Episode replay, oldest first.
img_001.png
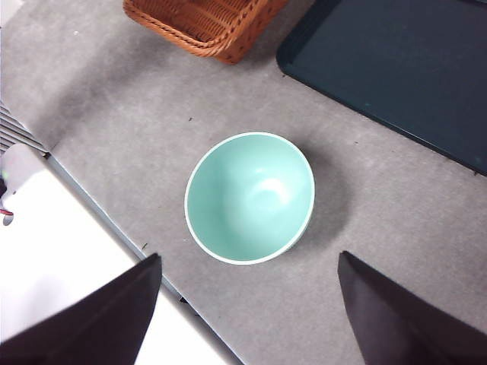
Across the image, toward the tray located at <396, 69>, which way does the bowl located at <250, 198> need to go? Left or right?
Right.
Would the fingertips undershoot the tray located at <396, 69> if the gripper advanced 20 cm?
Yes.
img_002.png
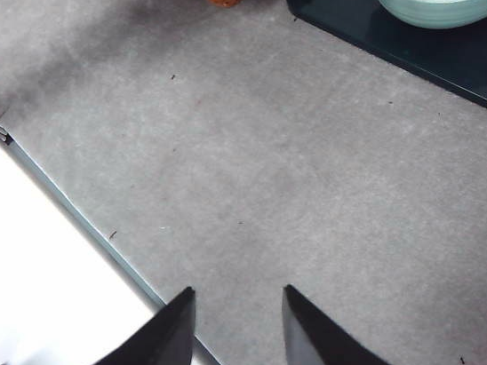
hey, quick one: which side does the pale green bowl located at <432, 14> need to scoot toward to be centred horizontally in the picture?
Left.
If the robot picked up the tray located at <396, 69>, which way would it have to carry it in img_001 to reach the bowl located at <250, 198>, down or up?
Down.
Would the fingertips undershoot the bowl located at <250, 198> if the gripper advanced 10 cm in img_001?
Yes.
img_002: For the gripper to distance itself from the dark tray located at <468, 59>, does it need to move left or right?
Left.
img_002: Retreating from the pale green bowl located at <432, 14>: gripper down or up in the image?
Down.
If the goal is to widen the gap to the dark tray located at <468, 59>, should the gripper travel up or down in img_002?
Down.
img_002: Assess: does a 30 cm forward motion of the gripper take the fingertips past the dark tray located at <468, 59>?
Yes.
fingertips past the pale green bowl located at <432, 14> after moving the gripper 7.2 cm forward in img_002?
No.
